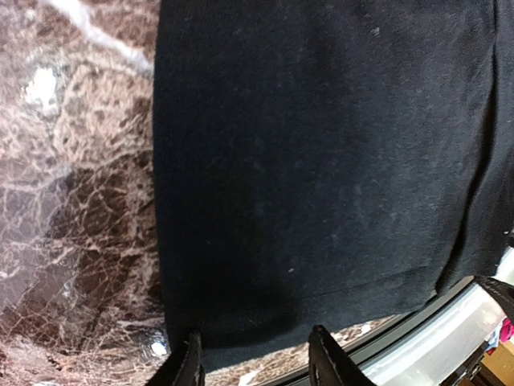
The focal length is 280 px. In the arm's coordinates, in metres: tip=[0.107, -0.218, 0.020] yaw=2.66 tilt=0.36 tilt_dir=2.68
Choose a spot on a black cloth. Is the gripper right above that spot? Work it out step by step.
Black cloth: pixel (334, 136)
Spot straight below the gripper: (251, 329)
Error right in the picture ~ 0.028 m
Error up in the picture ~ 0.071 m
Picture right, in the arm's axes = (cos(yaw), sin(yaw)) = (cos(2.66), sin(2.66)) = (-0.886, 0.463)
Picture up, in the arm's axes = (-sin(yaw), cos(yaw)) = (-0.463, -0.886)
Move = error right * picture right + error up * picture up = 0.028 * (-0.886, 0.463) + 0.071 * (-0.463, -0.886) = (-0.058, -0.050) m
New position = tip + move = (0.107, -0.218) + (-0.058, -0.050) = (0.049, -0.268) m
Distance to move = sqrt((-0.058)**2 + (-0.050)**2) = 0.077 m
Lined up (within 0.02 m)? 0.077 >= 0.02, so no
